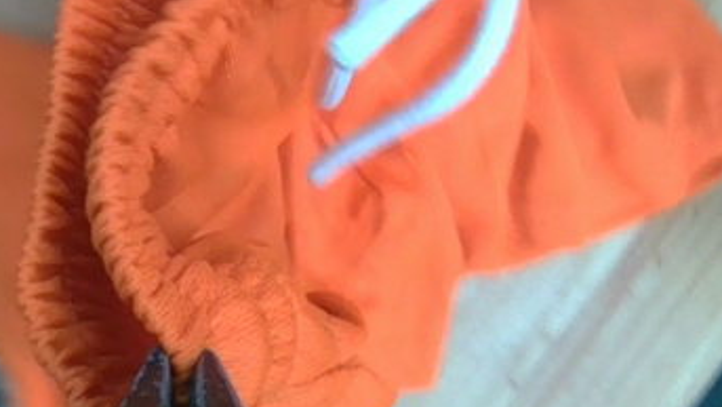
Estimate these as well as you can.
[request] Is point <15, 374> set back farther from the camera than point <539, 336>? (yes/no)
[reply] No.
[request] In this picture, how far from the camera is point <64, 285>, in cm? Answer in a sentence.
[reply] The camera is separated from point <64, 285> by 15.2 cm.
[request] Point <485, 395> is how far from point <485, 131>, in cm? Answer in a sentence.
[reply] Going straight from point <485, 131> to point <485, 395> covers 11.7 cm.
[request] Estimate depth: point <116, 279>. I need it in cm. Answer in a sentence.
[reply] The z-distance from the camera to point <116, 279> is 13.7 cm.
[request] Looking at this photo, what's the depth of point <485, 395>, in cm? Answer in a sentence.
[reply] The depth of point <485, 395> is 39.9 cm.
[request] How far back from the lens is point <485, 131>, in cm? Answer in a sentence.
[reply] In camera coordinates, point <485, 131> has a depth of 35.3 cm.
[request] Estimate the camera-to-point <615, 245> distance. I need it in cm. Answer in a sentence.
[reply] Relative to the camera, point <615, 245> sits at a depth of 41.6 cm.
